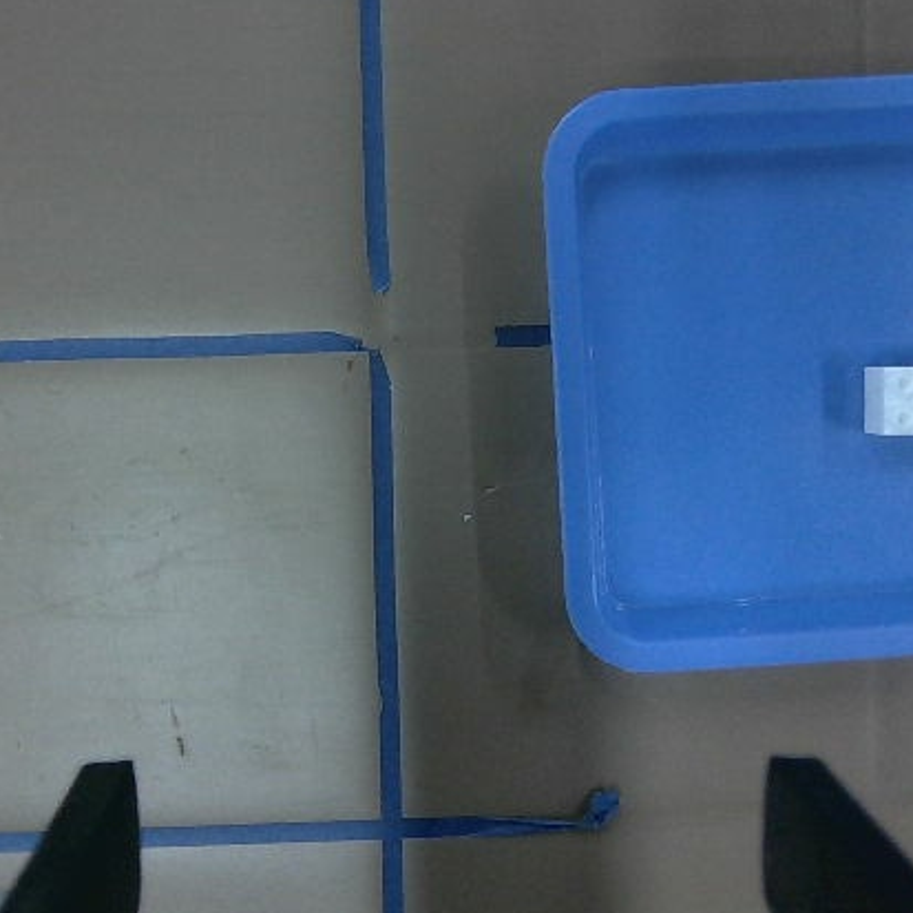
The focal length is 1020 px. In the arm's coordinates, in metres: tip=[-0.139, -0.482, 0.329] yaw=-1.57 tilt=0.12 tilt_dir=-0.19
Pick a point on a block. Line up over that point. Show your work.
Block: at (905, 399)
Spot straight below the gripper: (393, 526)
Offset right in the picture ≈ 0.240 m
Offset up in the picture ≈ 0.056 m
Picture right, in the arm's axes = (cos(yaw), sin(yaw)) = (cos(-1.57), sin(-1.57)) = (0.001, -1.000)
Picture up, in the arm's axes = (-sin(yaw), cos(yaw)) = (1.000, 0.001)
Move = offset right × picture right + offset up × picture up = 0.240 × (0.001, -1.000) + 0.056 × (1.000, 0.001) = (0.056, -0.240) m
New position = tip + move = (-0.139, -0.482) + (0.056, -0.240) = (-0.083, -0.722) m
Length of the move = √(0.056² + (-0.240)²) = 0.246 m
Lined up before the move (within 0.02 m)? 0.246 ≥ 0.02, so no
